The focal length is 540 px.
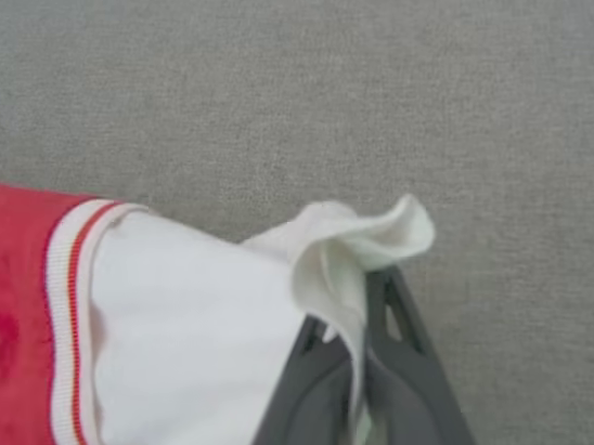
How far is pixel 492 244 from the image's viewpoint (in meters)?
0.210

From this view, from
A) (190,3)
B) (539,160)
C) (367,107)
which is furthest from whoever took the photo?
(190,3)

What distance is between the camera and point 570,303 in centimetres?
19.1

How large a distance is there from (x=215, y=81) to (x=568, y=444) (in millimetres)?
238

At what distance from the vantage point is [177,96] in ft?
0.959

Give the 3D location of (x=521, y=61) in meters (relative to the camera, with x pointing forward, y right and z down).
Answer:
(0.254, 0.111, -0.080)

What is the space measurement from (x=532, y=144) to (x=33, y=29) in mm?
317

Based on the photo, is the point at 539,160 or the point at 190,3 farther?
the point at 190,3

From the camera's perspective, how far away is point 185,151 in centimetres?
27.2

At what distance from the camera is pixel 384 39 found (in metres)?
0.281

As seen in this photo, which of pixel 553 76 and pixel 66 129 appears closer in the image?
pixel 553 76

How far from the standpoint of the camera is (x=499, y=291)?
200 millimetres

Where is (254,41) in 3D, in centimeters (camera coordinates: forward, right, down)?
(30.3, -2.3, -10.1)

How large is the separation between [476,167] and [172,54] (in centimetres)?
18.4

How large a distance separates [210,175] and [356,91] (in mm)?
83

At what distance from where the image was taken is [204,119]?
0.917 feet

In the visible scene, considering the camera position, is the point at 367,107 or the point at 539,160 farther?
the point at 367,107

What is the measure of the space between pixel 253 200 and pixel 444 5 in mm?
154

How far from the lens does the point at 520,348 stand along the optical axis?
0.188 metres

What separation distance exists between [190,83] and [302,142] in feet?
0.261

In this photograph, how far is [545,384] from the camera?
0.592ft

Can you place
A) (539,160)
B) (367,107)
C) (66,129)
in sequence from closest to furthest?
(539,160) → (367,107) → (66,129)

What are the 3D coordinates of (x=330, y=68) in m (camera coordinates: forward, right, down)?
(0.278, 0.017, -0.080)
